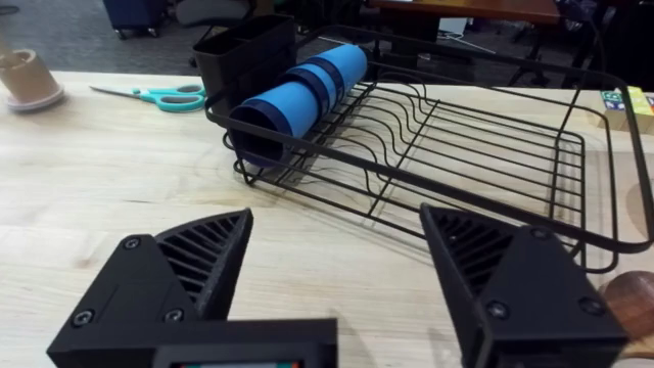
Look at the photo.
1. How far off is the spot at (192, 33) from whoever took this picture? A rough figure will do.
3.4 m
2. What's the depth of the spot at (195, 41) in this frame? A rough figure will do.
3.3 m
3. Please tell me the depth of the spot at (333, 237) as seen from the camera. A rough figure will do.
0.4 m
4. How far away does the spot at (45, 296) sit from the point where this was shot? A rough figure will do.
0.3 m
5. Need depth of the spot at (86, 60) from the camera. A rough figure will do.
3.0 m
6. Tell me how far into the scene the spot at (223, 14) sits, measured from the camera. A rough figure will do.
2.4 m
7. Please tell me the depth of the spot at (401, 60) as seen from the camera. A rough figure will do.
1.7 m
